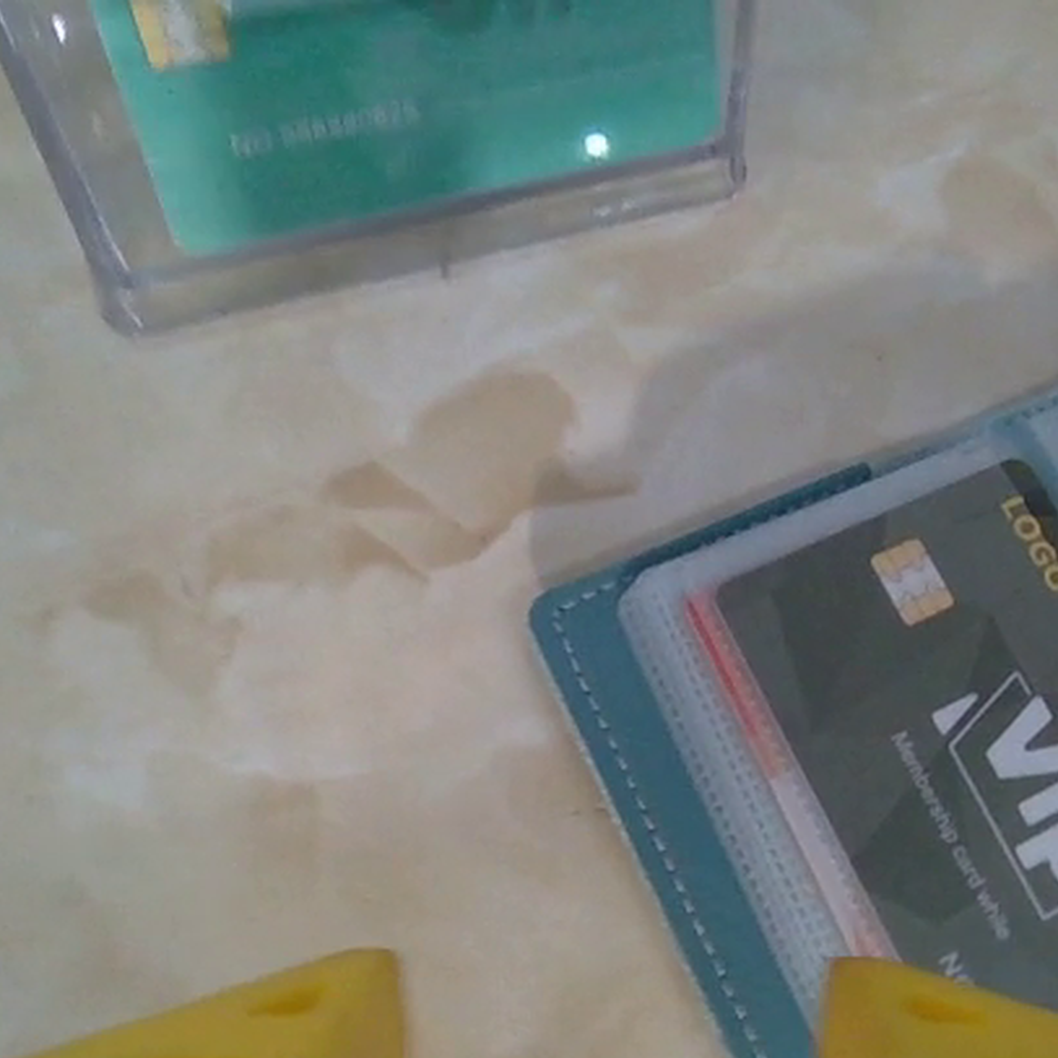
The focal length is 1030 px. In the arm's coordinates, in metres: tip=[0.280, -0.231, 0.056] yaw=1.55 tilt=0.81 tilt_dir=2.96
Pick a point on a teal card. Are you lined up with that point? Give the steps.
Teal card: at (284, 115)
Where the gripper would land if it went straight down: (559, 1001)
Gap right in the image ≈ -0.044 m
Gap up in the image ≈ 0.117 m
Image right, in the arm's axes = (cos(yaw), sin(yaw)) = (cos(1.55), sin(1.55)) = (0.021, 1.000)
Image up, in the arm's axes = (-sin(yaw), cos(yaw)) = (-1.000, 0.021)
Move = gap right × image right + gap up × image up = -0.044 × (0.021, 1.000) + 0.117 × (-1.000, 0.021) = (-0.118, -0.042) m
Goal = tip + move = (0.280, -0.231) + (-0.118, -0.042) = (0.162, -0.273) m
Distance to move = √((-0.118)² + (-0.042)²) = 0.125 m
Lined up (within 0.02 m)? 0.125 ≥ 0.02, so no
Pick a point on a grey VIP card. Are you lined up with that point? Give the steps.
Grey VIP card: at (1051, 851)
Where the gripper would land if it went straight down: (559, 1001)
Gap right in the image ≈ 0.063 m
Gap up in the image ≈ 0.019 m
Image right, in the arm's axes = (cos(yaw), sin(yaw)) = (cos(1.55), sin(1.55)) = (0.021, 1.000)
Image up, in the arm's axes = (-sin(yaw), cos(yaw)) = (-1.000, 0.021)
Move = gap right × image right + gap up × image up = 0.063 × (0.021, 1.000) + 0.019 × (-1.000, 0.021) = (-0.018, 0.063) m
Goal = tip + move = (0.280, -0.231) + (-0.018, 0.063) = (0.262, -0.168) m
Distance to move = √((-0.018)² + 0.063²) = 0.066 m
Lined up (within 0.02 m)? 0.066 ≥ 0.02, so no
